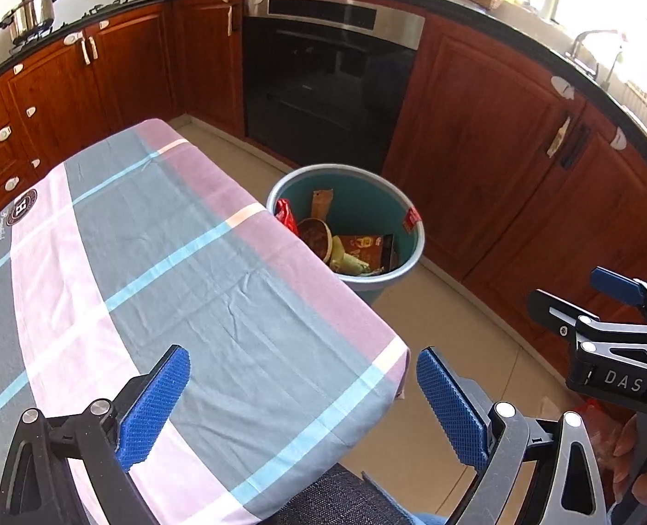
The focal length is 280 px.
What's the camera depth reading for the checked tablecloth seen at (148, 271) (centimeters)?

Depth: 24.5 centimeters.

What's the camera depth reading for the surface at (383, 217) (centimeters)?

Depth: 48.7 centimeters.

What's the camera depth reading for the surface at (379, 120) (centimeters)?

Depth: 66.2 centimeters.

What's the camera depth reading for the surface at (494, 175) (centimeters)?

Depth: 54.5 centimeters.

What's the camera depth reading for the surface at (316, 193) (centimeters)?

Depth: 46.2 centimeters.

